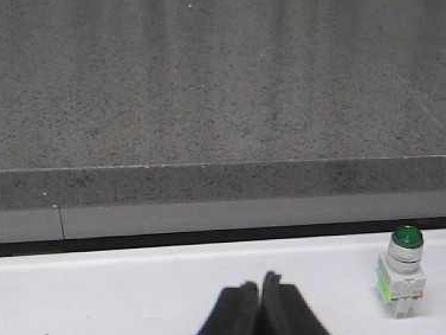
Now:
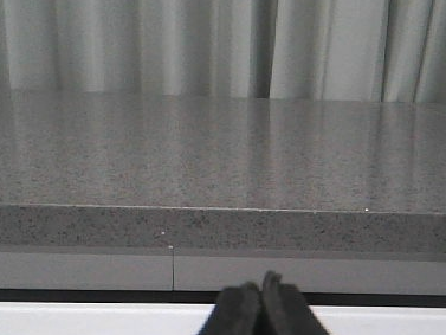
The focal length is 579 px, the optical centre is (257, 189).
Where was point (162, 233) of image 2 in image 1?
[44, 194]
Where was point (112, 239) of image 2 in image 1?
out of view
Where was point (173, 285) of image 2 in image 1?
[62, 235]
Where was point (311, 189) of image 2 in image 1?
[200, 129]
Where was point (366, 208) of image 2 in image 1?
[254, 157]
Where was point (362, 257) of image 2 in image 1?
[251, 201]
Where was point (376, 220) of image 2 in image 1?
[264, 169]
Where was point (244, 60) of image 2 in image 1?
out of view
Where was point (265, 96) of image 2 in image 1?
out of view
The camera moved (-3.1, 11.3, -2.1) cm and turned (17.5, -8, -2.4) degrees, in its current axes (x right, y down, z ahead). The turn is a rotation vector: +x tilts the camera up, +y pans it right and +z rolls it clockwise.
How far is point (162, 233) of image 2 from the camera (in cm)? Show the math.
Same point in image 1: (44, 194)
Lens distortion: small
With the camera's turn undone = (44, 194) rotated by (-17.5, 8, 2.4) degrees = (121, 366)
Disparity in y = 366 − 233 = 133 px
Pixels from centre = 366 − 189 = 177 px
Depth = (focal length × move down − pixels from centre × move ahead) ÷ disparity = (579 × 11.3 − 177 × (-2.1)) ÷ 133 = (6542.7 − (-371.7)) ÷ 133 = 6914.4 ÷ 133 = 52.0 cm
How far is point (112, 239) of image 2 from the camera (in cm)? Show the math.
Same point in image 1: out of view, so can't triangulate
Depth ≈ 52.4 cm
